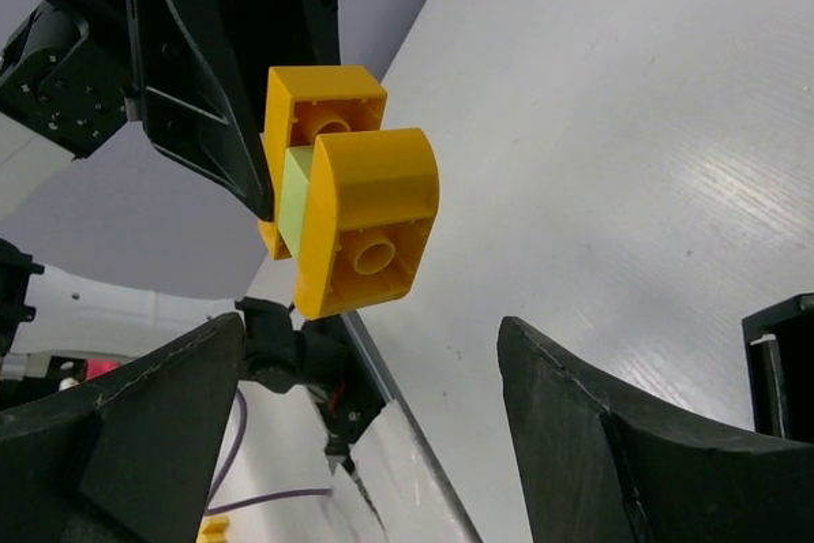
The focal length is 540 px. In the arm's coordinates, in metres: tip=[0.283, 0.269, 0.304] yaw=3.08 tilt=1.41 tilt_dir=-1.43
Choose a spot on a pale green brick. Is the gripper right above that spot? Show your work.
Pale green brick: at (297, 158)
Where the gripper would land: (749, 420)
Offset right in the picture ≈ -0.003 m
Offset up in the picture ≈ 0.046 m
Picture right, in the arm's axes = (cos(yaw), sin(yaw)) = (cos(3.08), sin(3.08)) = (-0.998, 0.062)
Picture up, in the arm's axes = (-sin(yaw), cos(yaw)) = (-0.062, -0.998)
Move = offset right · picture right + offset up · picture up = -0.003 · (-0.998, 0.062) + 0.046 · (-0.062, -0.998) = (0.000, -0.046) m
Goal = tip + move = (0.283, 0.269) + (0.000, -0.046) = (0.283, 0.223) m
Length of the move = √(0.000² + (-0.046)²) = 0.046 m
Lined up (within 0.02 m)? 0.046 ≥ 0.02, so no
